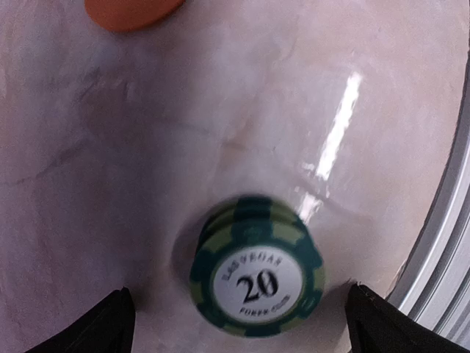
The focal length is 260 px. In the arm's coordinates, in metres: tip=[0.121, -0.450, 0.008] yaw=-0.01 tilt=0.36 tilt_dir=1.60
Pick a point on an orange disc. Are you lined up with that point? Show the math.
Orange disc: pixel (116, 15)
Where the gripper would land: (239, 305)
Error right in the picture: about -0.044 m
Error up in the picture: about 0.116 m
Picture right, in the arm's axes = (cos(yaw), sin(yaw)) = (cos(-0.01), sin(-0.01)) = (1.000, -0.010)
Picture up, in the arm's axes = (-sin(yaw), cos(yaw)) = (0.010, 1.000)
Move = error right * picture right + error up * picture up = -0.044 * (1.000, -0.010) + 0.116 * (0.010, 1.000) = (-0.043, 0.116) m
Goal = tip + move = (0.121, -0.450) + (-0.043, 0.116) = (0.078, -0.334) m
Distance to move = sqrt((-0.043)^2 + 0.116^2) = 0.124 m
Lined up (within 0.02 m)? 0.124 >= 0.02, so no
